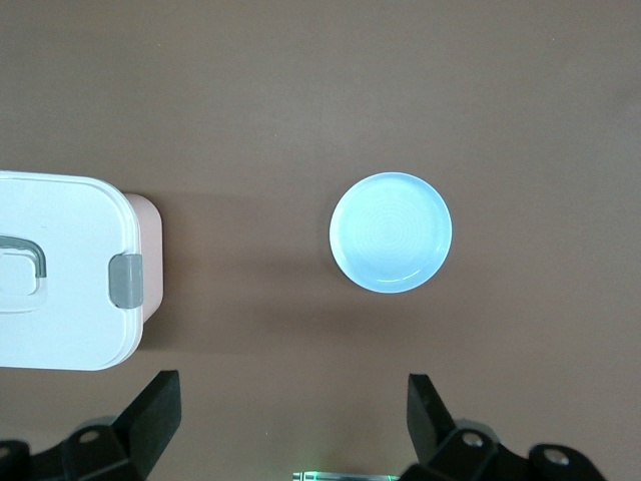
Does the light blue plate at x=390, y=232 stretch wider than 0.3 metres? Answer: No
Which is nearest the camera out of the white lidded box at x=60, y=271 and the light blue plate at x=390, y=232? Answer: The white lidded box
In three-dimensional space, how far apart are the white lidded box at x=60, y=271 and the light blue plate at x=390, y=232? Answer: 0.441 metres
